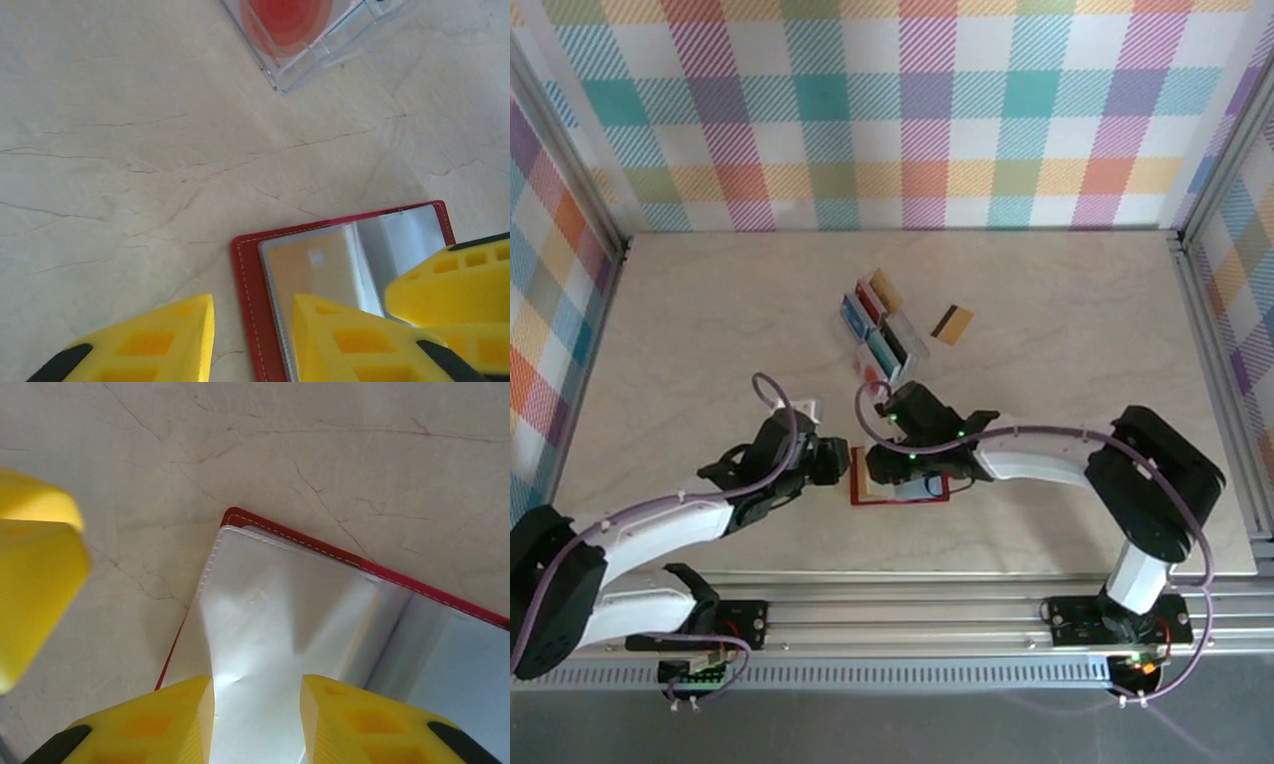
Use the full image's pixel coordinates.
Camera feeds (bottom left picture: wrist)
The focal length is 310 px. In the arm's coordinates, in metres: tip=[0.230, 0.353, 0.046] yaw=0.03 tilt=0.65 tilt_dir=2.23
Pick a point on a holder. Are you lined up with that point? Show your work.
Holder: at (446, 652)
Going straight down, the gripper lands at: (287, 669)
Error right in the image ≈ 0.053 m
Error up in the image ≈ 0.009 m
Image right, in the arm's axes = (cos(yaw), sin(yaw)) = (cos(0.03), sin(0.03)) = (1.000, 0.030)
Image up, in the arm's axes = (-sin(yaw), cos(yaw)) = (-0.030, 1.000)
Move = error right × image right + error up × image up = 0.053 × (1.000, 0.030) + 0.009 × (-0.030, 1.000) = (0.053, 0.011) m
Target = tip + move = (0.230, 0.353) + (0.053, 0.011) = (0.283, 0.364) m
Distance to move = √(0.053² + 0.011²) = 0.054 m
Lined up (within 0.02 m)? 0.054 ≥ 0.02, so no
